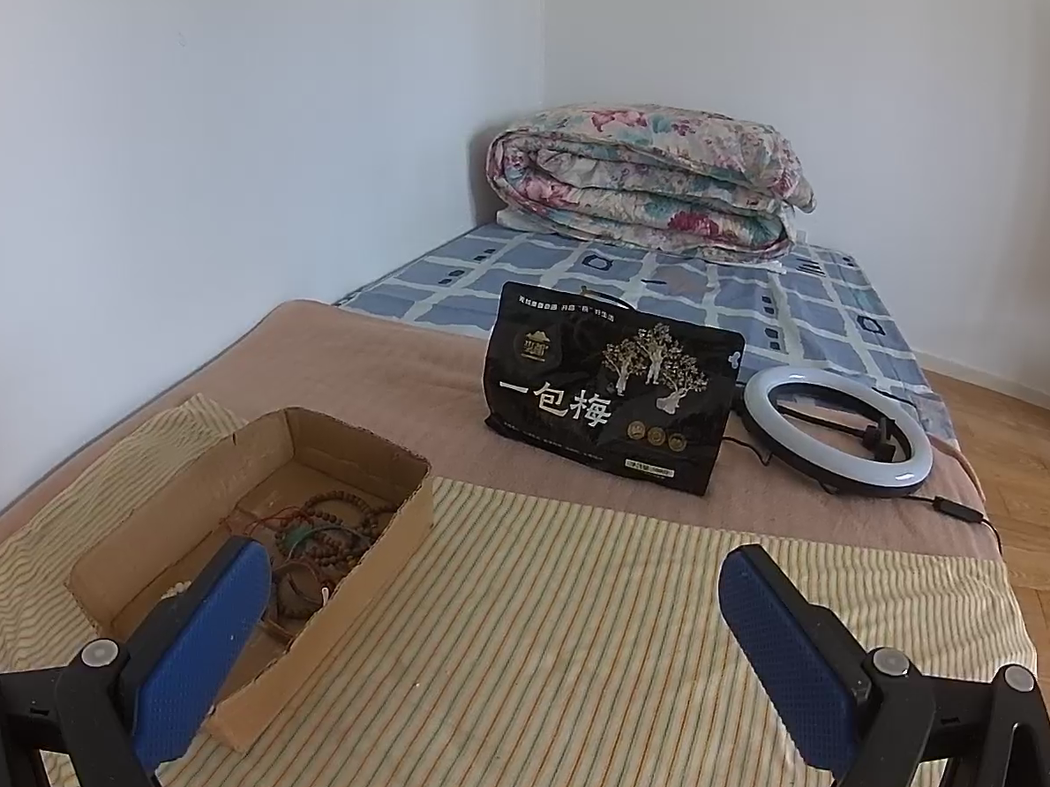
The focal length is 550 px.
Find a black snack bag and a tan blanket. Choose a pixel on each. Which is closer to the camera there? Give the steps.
Black snack bag: pixel (615, 388), depth ≈ 48.6 cm
Tan blanket: pixel (546, 723), depth ≈ 28.4 cm
Compare the depths: 28.4 < 48.6
Answer: tan blanket
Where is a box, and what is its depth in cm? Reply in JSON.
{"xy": [291, 456], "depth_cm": 48.8}
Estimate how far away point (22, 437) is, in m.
0.426
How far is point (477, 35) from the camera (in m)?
1.091
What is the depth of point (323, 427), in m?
0.459
